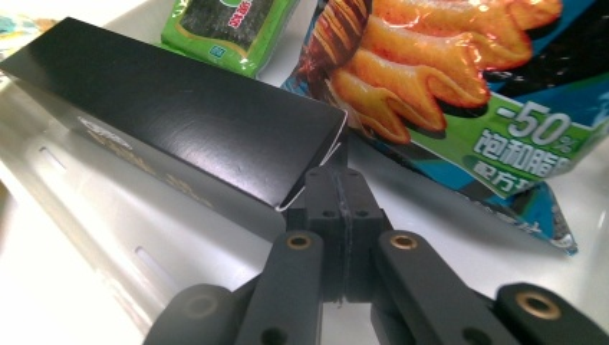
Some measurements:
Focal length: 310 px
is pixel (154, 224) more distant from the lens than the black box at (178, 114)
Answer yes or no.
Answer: Yes.
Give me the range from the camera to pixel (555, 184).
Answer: 15.2 cm.
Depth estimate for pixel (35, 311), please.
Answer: 14.7 cm.
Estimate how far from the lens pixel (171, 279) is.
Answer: 14.6 cm.
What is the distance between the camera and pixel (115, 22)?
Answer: 22.6 cm.
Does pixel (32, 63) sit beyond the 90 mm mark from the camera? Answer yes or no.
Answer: Yes.
